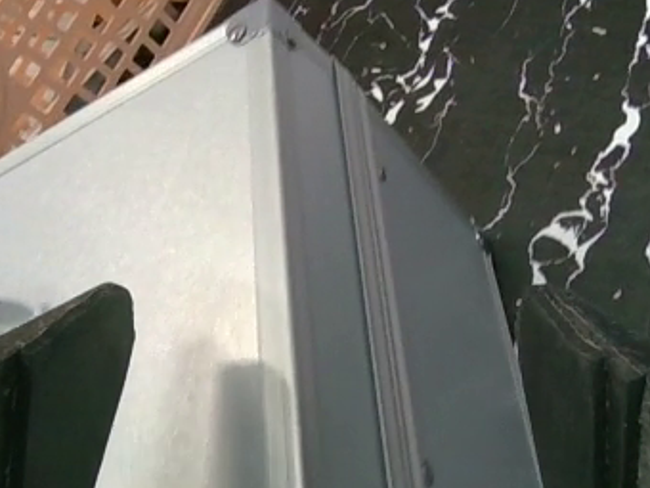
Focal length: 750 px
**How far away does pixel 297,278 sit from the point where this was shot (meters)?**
Pixel 297,278 sits about 0.163 m away.

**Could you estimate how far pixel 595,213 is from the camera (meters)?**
0.303 m.

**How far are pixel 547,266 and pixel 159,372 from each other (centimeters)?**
Estimated: 18.7 cm.

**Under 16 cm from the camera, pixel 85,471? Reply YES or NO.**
YES

